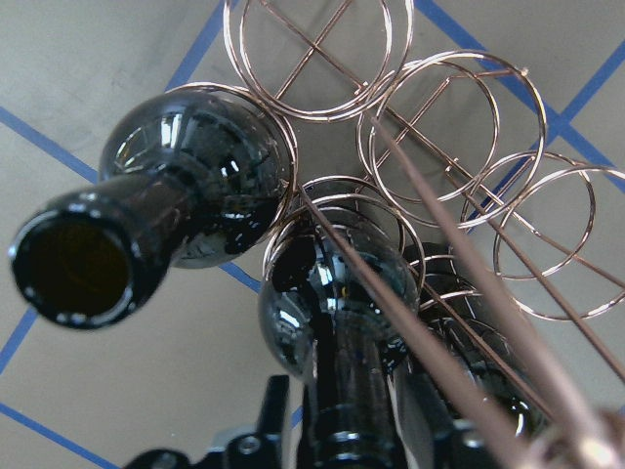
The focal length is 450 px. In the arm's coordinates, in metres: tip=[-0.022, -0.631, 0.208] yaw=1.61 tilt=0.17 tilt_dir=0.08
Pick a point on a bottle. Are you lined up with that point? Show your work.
Bottle: at (187, 194)
Going straight down, the gripper lands at: (327, 241)
Gap right in the picture ≈ -0.052 m
Gap up in the picture ≈ 0.074 m
Picture right, in the arm's axes = (cos(yaw), sin(yaw)) = (cos(1.61), sin(1.61)) = (-0.039, 0.999)
Picture up, in the arm's axes = (-sin(yaw), cos(yaw)) = (-0.999, -0.039)
Move = gap right · picture right + gap up · picture up = -0.052 · (-0.039, 0.999) + 0.074 · (-0.999, -0.039) = (-0.072, -0.055) m
Goal = tip + move = (-0.022, -0.631) + (-0.072, -0.055) = (-0.094, -0.686) m
Length of the move = √((-0.072)² + (-0.055)²) = 0.091 m
Lined up (within 0.02 m)? 0.091 ≥ 0.02, so no
